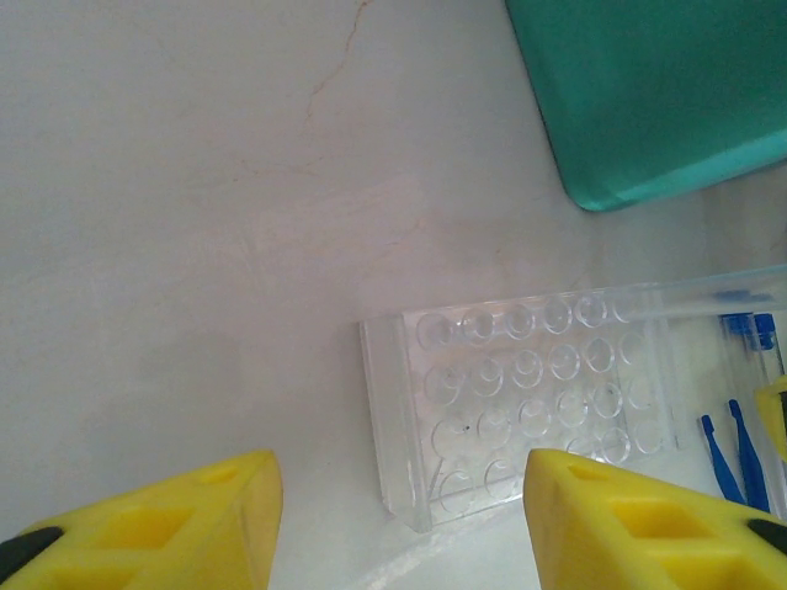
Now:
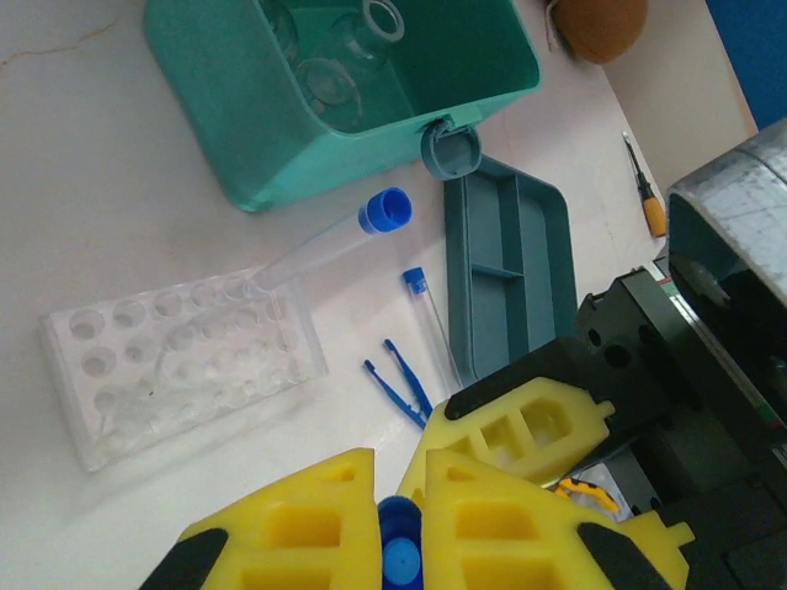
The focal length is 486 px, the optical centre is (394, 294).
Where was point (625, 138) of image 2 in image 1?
out of view
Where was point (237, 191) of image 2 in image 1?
[590, 186]
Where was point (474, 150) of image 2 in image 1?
out of view
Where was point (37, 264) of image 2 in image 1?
[368, 244]
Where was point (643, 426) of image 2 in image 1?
moved
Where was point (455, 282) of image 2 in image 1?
out of view
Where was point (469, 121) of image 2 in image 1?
out of view
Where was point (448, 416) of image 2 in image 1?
moved
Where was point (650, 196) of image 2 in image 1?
out of view
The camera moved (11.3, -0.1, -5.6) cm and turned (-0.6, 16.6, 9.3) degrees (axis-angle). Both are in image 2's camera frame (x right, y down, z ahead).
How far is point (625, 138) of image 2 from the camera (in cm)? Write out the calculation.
In image 1: out of view, so can't triangulate
Estimated depth ≈ 69.4 cm
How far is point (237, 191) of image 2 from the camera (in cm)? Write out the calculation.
In image 1: (590, 186)
Lens distortion: small
Corrected for the turn = (590, 186) rotated by (0.6, -16.6, -9.3) degrees = (422, 170)
Disparity in x = 422 - 237 = 185 px
Pixels from centre = 422 - 394 = 28 px
Depth = (focal length × move right - pixels from centre × move ahead) / disparity = (486 × 11.3 - 28 × (-5.6)) / 185 = (5491.8 - (-156.8)) / 185 = 5648.6 / 185 = 30.5 cm
